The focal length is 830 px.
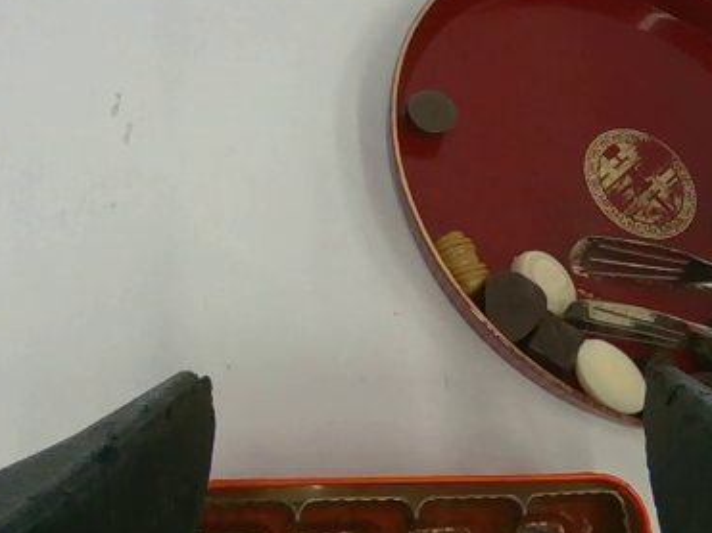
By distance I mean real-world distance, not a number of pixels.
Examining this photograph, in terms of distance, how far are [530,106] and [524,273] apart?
11.2 centimetres

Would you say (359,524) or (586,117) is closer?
(359,524)

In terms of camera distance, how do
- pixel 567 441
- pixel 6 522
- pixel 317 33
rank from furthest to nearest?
pixel 317 33
pixel 567 441
pixel 6 522

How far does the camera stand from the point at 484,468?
36.0 cm

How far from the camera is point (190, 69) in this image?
0.415 metres

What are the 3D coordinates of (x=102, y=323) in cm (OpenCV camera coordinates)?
(-10.3, 2.3, 35.1)

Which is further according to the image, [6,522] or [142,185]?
[142,185]

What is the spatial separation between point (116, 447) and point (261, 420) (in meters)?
0.244

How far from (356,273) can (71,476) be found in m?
0.292

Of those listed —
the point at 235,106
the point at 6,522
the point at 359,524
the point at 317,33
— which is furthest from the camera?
the point at 317,33

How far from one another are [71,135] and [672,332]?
0.295 meters

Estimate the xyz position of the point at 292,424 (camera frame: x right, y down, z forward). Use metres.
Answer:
(-0.026, 0.066, 0.350)

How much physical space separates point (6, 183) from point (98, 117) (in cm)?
5.1

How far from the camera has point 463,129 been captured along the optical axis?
1.409 feet

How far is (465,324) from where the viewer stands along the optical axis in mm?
388

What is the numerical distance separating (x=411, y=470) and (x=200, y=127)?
0.616 feet

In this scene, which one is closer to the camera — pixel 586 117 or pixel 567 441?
pixel 567 441

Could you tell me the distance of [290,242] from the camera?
38.6 cm

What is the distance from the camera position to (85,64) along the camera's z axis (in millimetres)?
402

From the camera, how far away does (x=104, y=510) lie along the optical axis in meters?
0.101

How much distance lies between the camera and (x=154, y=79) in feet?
1.336

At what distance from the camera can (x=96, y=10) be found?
41.8cm

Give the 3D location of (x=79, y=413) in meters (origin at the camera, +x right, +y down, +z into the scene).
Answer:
(-0.107, 0.057, 0.333)
